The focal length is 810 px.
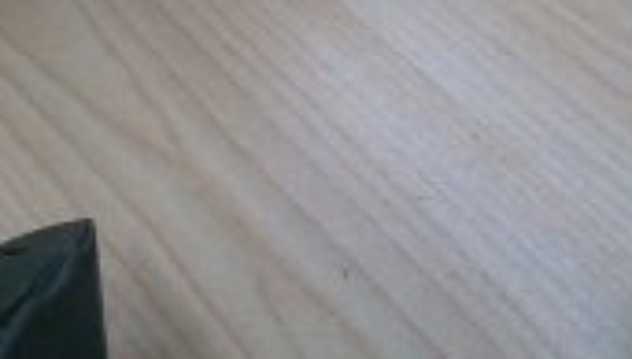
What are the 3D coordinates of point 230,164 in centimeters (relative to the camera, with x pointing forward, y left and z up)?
(11.7, 1.2, 0.2)

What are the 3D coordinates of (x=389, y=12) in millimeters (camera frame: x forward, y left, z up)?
(131, -12, 27)

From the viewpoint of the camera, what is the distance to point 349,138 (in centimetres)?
11.9

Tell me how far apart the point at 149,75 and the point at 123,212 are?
24mm

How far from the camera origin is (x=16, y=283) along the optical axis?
0.234 ft

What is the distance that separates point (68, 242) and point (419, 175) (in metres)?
0.053

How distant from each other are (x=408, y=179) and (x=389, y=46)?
0.081 feet

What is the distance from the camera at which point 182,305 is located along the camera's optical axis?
0.347 feet

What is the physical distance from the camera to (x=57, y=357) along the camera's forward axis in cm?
7.3

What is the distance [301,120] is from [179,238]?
0.026 m

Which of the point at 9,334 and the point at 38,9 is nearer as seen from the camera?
the point at 9,334

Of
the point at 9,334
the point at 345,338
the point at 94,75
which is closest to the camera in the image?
the point at 9,334

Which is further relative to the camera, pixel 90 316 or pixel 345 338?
pixel 345 338

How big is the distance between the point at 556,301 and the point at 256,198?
0.141ft

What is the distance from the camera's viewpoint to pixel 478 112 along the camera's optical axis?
0.120m

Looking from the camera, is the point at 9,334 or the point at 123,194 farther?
the point at 123,194

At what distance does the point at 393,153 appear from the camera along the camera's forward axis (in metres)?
0.117

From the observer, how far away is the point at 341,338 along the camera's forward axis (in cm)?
10.3

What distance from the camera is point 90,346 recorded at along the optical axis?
0.269ft

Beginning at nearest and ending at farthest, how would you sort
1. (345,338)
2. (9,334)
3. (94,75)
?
(9,334)
(345,338)
(94,75)

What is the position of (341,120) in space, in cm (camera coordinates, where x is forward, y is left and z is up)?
(12.0, -0.4, 0.9)

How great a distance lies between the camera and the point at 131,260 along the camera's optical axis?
0.109 metres

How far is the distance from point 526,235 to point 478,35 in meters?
0.036
